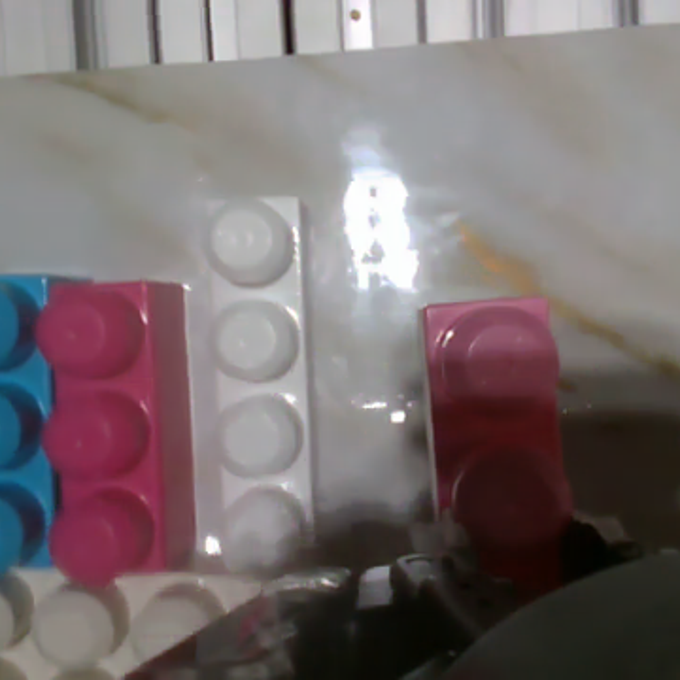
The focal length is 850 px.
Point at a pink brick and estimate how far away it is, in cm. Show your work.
Pixel: (110, 327)
Edge pixels: (107, 284), (125, 570)
Span in pixels = √((125 - 107)² + (570 - 284)²) = 287 px
Physical span ≈ 8.5 cm
Distance = focal length · physical span / span in pixels = 850 · 8.5 / 287 = 25.2 cm
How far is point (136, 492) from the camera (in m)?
0.266
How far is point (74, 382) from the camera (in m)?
0.260
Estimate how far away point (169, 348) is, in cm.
28.2
